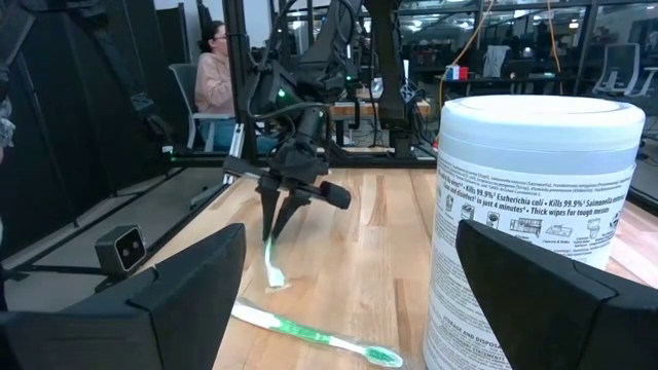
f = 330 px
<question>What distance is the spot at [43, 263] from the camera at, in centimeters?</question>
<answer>206.4 centimeters</answer>
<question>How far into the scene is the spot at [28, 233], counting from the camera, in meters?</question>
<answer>2.246 meters</answer>
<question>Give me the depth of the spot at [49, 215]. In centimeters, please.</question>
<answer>238.1 centimeters</answer>
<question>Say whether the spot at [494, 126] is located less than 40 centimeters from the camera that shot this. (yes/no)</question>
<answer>yes</answer>
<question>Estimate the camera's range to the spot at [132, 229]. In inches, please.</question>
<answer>16.4 inches</answer>
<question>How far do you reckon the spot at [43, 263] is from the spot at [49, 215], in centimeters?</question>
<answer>47.7 centimeters</answer>
